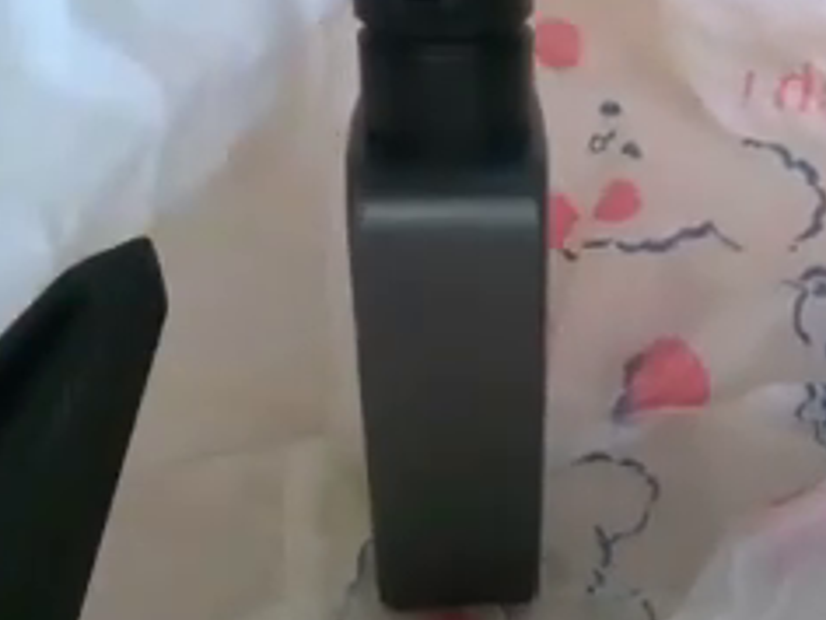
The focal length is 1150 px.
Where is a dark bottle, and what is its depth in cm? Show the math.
Location: (453, 288)
Edges: (351, 262), (544, 262)
Size in pixels = 544 - 351 = 193 px
Actual size ≈ 3.3 cm
Distance from the camera = focal length × actual size / size in pixels = 1150 × 3.3 / 193 = 19.7 cm
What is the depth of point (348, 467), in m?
0.262
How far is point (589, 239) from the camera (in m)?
0.334
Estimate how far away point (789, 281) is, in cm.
31.5
